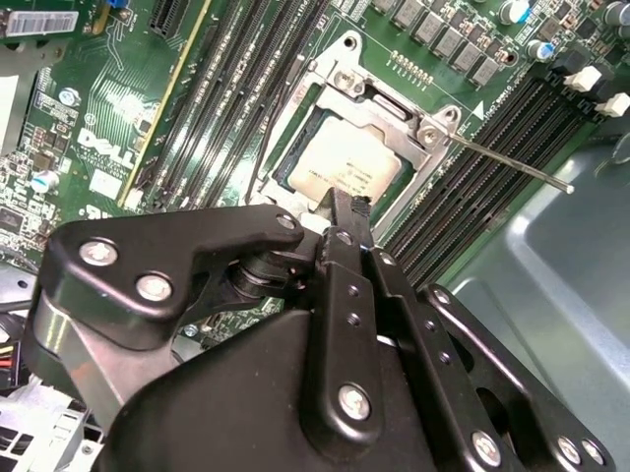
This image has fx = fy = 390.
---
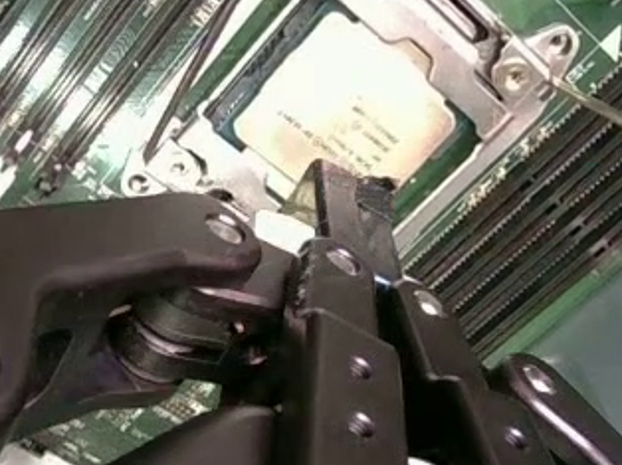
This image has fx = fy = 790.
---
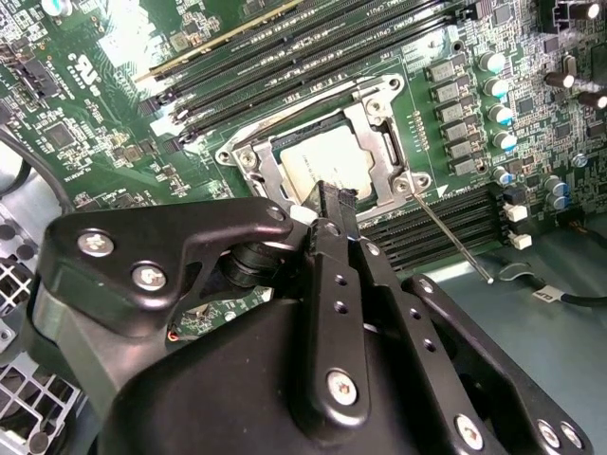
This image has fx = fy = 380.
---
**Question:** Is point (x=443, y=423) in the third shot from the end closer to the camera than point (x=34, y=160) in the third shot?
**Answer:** yep

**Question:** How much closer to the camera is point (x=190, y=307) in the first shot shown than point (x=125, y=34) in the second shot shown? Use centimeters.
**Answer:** 8.8 cm

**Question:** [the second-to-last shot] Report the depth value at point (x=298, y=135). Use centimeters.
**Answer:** 19.0 cm

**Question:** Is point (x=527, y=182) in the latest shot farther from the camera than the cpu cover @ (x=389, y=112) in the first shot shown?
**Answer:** yep

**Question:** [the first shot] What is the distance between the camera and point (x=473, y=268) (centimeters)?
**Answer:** 21.3 cm

